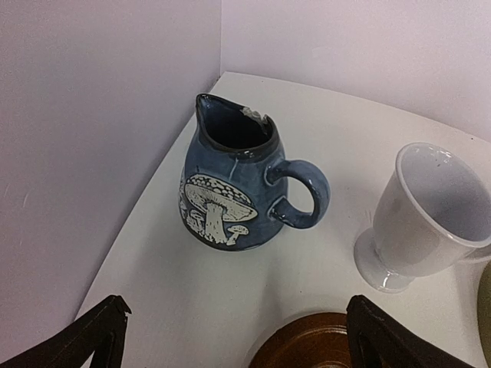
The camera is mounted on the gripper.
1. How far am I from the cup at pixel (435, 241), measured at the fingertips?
110 mm from the fingertips.
